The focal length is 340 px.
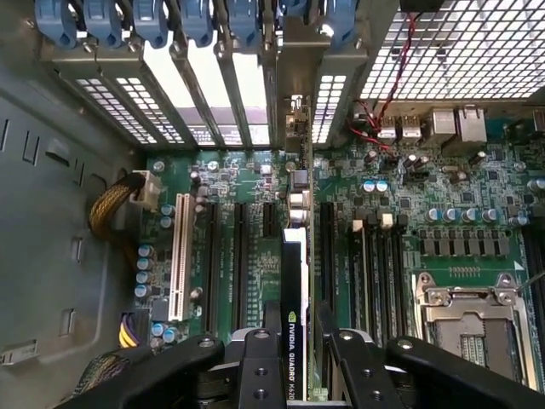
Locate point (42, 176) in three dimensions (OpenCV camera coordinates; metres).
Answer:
(-0.109, -0.015, 0.157)

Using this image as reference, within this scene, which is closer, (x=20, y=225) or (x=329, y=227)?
(x=20, y=225)

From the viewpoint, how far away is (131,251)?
232 mm

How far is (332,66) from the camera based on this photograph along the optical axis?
0.155 m

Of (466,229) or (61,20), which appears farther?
(466,229)

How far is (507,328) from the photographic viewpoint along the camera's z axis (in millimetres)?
222

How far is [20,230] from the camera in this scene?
0.144 m

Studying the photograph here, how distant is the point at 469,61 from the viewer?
0.182 m

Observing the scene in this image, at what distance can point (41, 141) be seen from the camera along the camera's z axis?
15.5 cm

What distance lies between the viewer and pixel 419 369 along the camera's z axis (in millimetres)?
96

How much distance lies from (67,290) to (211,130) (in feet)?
0.417

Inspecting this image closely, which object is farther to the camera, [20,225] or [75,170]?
[75,170]

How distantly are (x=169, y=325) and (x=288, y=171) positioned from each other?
136 mm

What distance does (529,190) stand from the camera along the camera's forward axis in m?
0.244

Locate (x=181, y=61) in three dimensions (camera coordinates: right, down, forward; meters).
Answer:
(-0.042, -0.068, 0.155)

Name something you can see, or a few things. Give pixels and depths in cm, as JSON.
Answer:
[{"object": "gpu", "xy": [295, 298], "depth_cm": 15.6}, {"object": "processor socket", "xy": [473, 319], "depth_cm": 22.3}, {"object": "motherboard", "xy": [400, 222], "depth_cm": 22.4}]

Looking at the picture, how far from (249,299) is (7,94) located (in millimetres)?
173

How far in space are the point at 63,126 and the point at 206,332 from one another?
15.0cm
